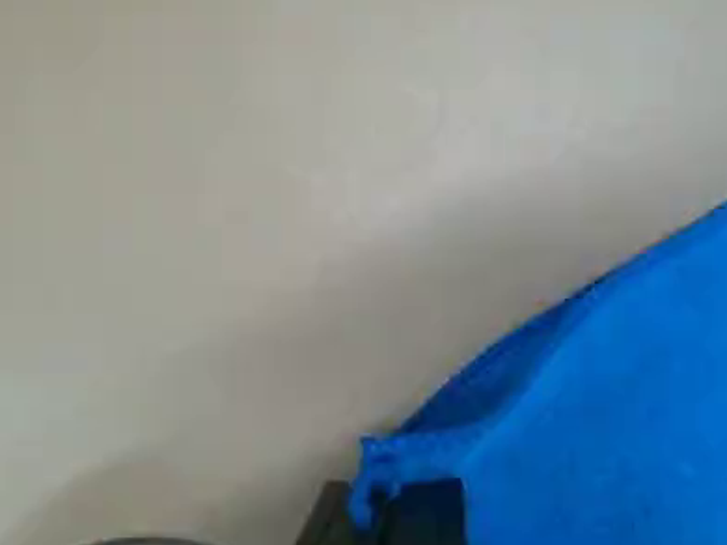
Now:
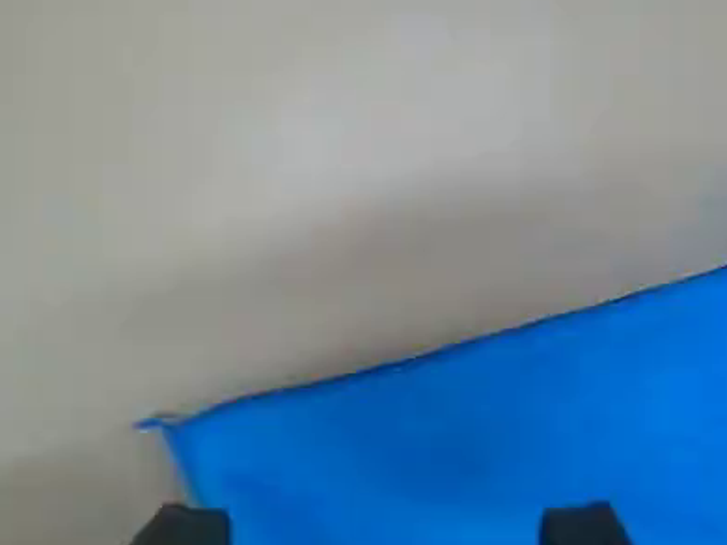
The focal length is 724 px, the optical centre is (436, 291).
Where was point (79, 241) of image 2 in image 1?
[121, 159]
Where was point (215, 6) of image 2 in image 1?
out of view
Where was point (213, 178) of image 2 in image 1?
[281, 33]
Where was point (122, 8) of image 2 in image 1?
out of view
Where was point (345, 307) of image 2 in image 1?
[496, 183]
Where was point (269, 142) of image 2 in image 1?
out of view
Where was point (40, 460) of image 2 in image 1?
[117, 469]
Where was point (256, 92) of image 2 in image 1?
out of view
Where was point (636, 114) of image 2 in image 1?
out of view
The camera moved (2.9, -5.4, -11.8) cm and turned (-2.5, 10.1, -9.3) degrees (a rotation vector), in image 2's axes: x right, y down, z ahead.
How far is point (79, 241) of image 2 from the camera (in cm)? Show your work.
Same point in image 1: (121, 159)
Lens distortion: small
With the camera's turn undone = (121, 159) rotated by (2.5, -10.1, 9.3) degrees = (-17, 46)
Parallax in y = 46 − 241 = -195 px
Pixels from centre = 46 − 291 = -245 px
Depth = (focal length × move down − pixels from centre × move ahead) ÷ parallax = (724 × (-5.4) − (-245) × (-11.8)) ÷ (-195) = (-3909.6 − 2891) ÷ (-195) = -6800.6 ÷ (-195) = 34.9 cm
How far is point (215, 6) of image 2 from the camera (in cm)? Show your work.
Same point in image 1: out of view, so can't triangulate
Depth ≈ 33.3 cm
